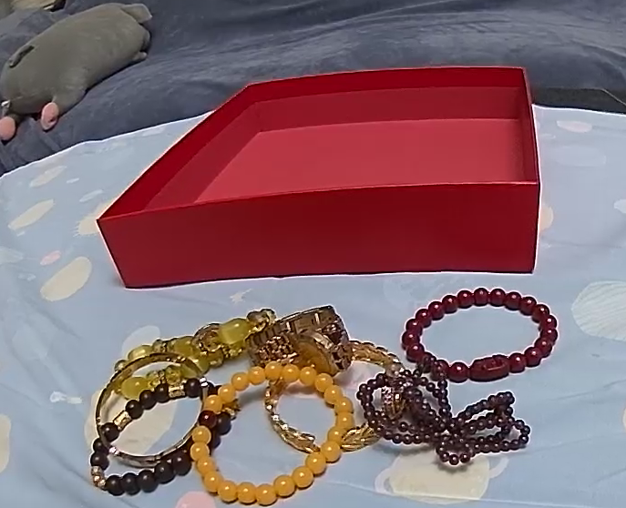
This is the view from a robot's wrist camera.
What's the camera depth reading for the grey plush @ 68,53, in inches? 46.1 in
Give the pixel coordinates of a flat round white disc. no flat round white disc visible
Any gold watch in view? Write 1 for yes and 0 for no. 1
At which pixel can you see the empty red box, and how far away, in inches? 333,226, 10.9 in
